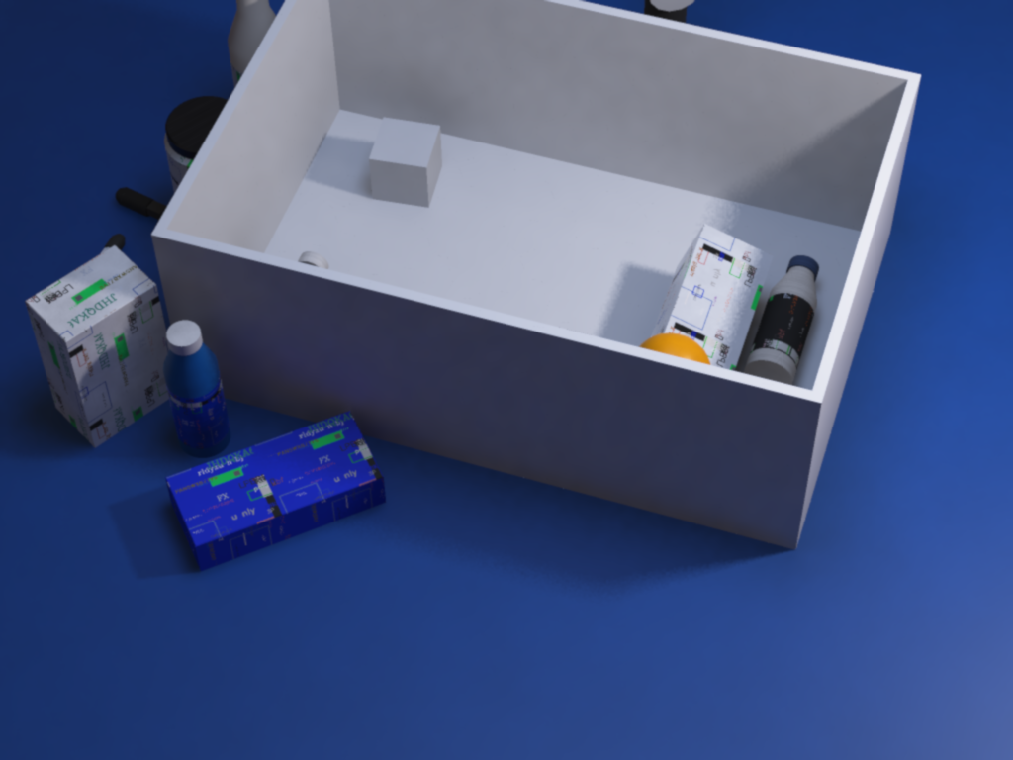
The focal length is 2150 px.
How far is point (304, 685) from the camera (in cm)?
186.0
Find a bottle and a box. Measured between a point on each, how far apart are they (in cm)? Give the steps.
Bottle: at (195, 392), depth ~ 192.9 cm
Box: at (102, 344), depth ~ 192.8 cm
Offset in the image plane ~ 9.3 cm
Depth offset = 192.9 - 192.8 = 0.1 cm
Total distance = sqrt(offset in the image plane**2 + depth offset**2) = sqrt(9.3**2 + 0.1**2) = 9.3 cm
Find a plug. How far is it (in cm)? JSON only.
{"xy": [139, 203], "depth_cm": 218.2}
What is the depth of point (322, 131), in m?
2.243
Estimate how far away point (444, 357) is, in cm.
188.6
